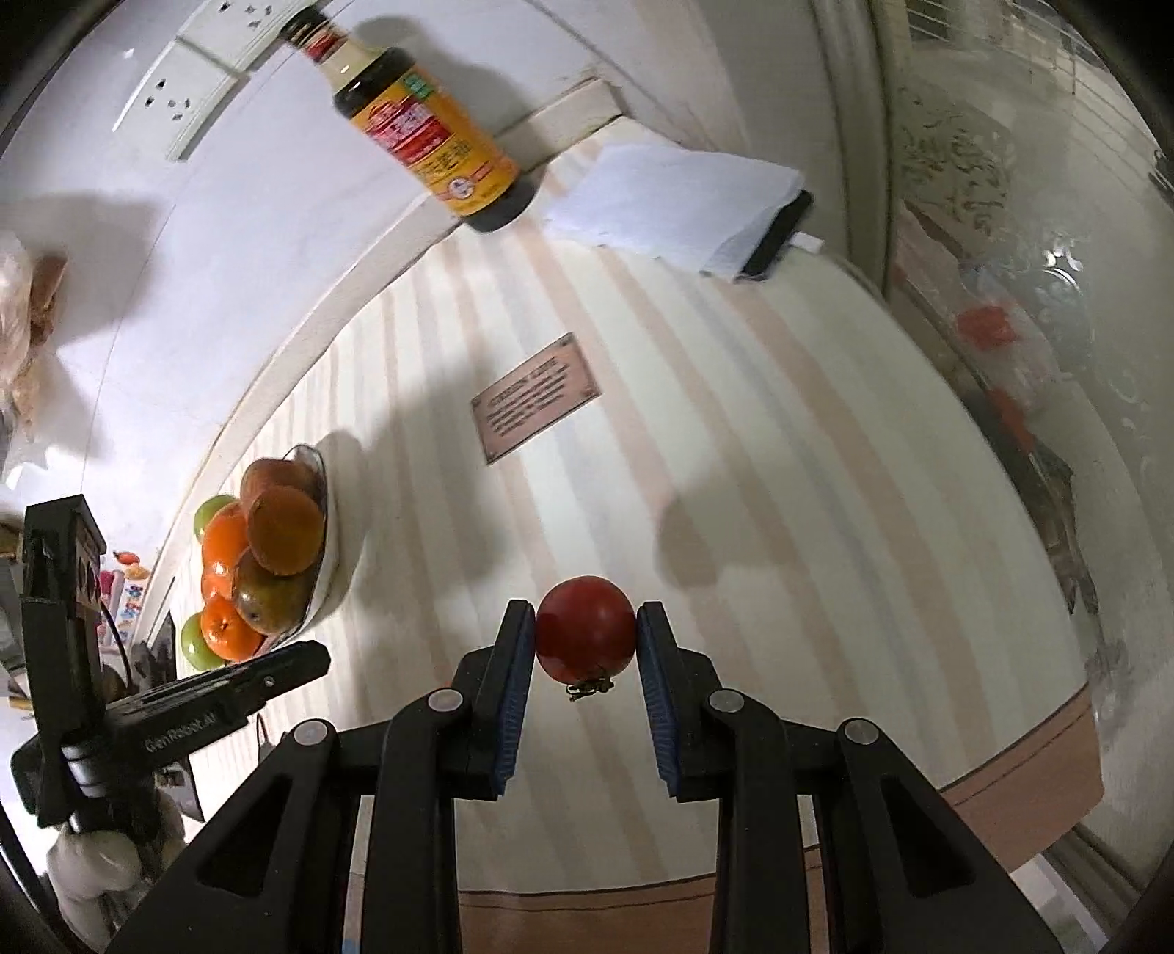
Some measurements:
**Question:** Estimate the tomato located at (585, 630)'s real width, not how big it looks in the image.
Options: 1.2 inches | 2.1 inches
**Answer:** 1.2 inches

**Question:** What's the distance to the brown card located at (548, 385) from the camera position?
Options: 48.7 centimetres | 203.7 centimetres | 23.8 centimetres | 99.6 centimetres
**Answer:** 23.8 centimetres

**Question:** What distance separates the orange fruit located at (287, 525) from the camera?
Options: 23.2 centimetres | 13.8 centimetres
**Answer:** 23.2 centimetres

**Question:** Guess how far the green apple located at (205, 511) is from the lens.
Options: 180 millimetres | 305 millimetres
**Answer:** 305 millimetres

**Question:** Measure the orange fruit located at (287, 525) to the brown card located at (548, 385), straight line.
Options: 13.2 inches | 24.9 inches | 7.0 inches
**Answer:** 7.0 inches

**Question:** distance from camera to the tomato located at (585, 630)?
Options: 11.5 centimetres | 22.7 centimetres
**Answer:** 11.5 centimetres

